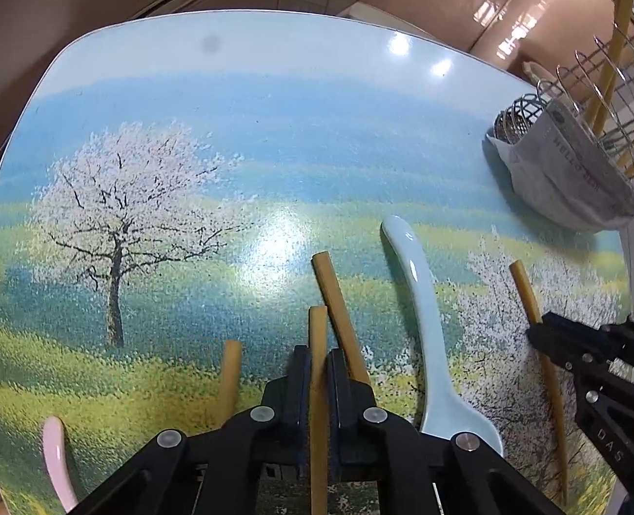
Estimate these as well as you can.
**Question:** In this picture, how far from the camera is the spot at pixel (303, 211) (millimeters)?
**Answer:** approximately 143 mm

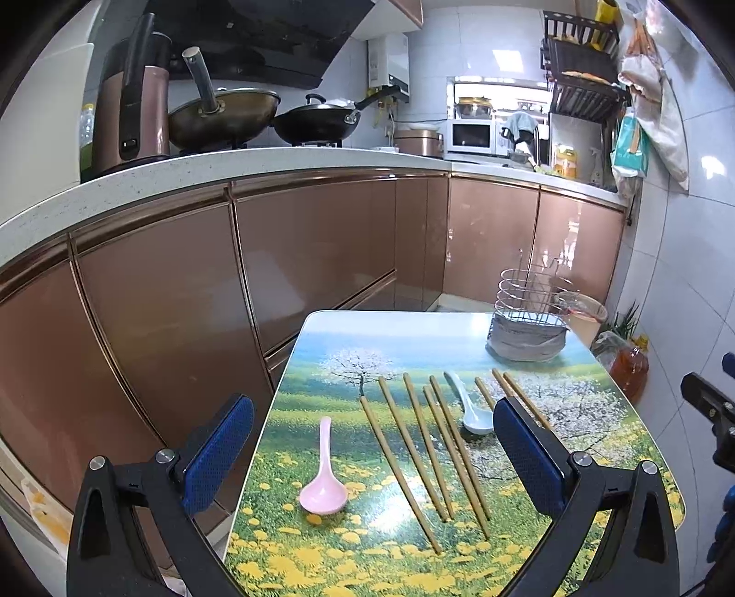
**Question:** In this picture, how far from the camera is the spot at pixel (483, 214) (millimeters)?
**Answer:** approximately 1246 mm

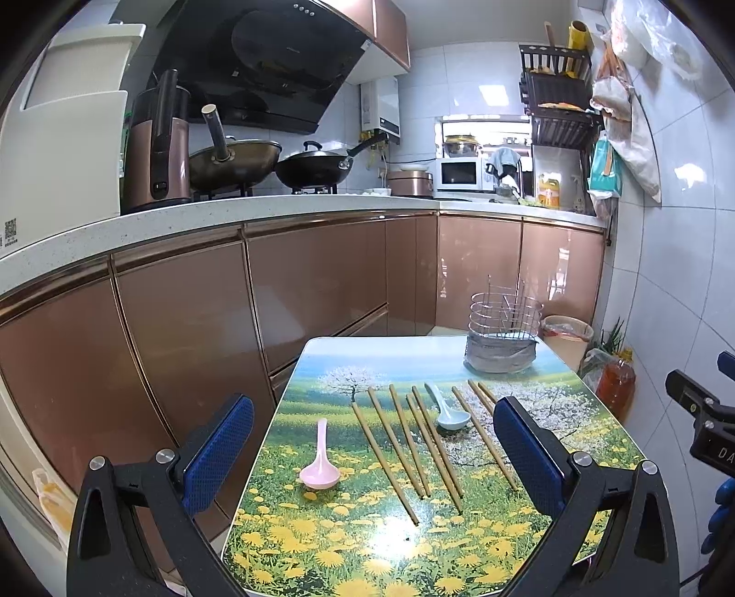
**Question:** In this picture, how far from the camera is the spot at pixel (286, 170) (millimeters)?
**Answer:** approximately 915 mm

